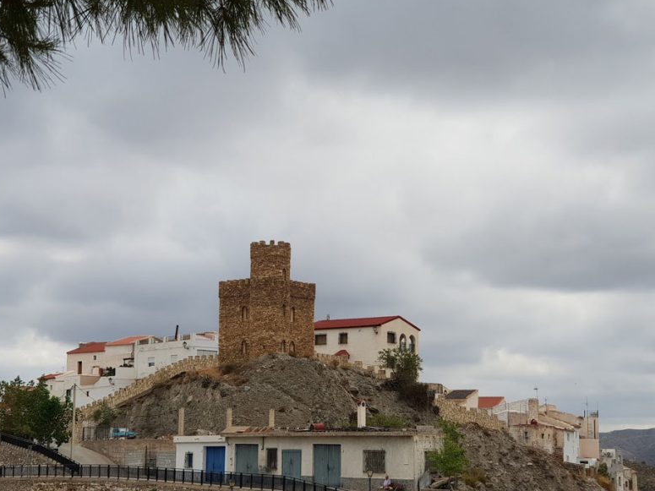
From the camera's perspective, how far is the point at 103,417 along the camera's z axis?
73216mm

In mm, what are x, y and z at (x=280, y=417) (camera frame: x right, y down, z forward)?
(-3311, 11989, 69352)

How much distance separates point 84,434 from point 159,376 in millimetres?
8204

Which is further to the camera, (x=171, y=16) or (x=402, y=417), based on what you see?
(x=402, y=417)

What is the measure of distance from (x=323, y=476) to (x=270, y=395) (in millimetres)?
26669

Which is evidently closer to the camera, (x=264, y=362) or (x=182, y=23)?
(x=182, y=23)

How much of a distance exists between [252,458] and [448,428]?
1020 cm

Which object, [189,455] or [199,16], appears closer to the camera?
[199,16]

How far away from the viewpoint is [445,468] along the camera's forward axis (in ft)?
144

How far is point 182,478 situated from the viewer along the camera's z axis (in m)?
45.7

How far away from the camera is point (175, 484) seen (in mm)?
44511

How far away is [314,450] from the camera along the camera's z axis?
150 feet

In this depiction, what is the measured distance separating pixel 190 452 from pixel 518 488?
19074 millimetres

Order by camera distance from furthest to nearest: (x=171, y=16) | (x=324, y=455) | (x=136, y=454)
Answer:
(x=136, y=454) > (x=324, y=455) > (x=171, y=16)

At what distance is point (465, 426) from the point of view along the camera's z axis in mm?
68223

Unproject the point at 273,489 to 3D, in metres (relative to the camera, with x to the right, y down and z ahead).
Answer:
(-2.17, 9.77, 39.69)

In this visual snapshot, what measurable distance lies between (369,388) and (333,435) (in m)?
31.6

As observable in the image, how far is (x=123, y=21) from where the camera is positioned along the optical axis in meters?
9.06

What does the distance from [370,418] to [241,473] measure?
2346cm

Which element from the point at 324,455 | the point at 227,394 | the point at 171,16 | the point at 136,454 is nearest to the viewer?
the point at 171,16

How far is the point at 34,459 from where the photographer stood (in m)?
58.1

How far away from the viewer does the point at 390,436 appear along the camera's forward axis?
144 feet

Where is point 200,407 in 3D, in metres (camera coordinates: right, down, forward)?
(-9.16, 11.73, 71.59)
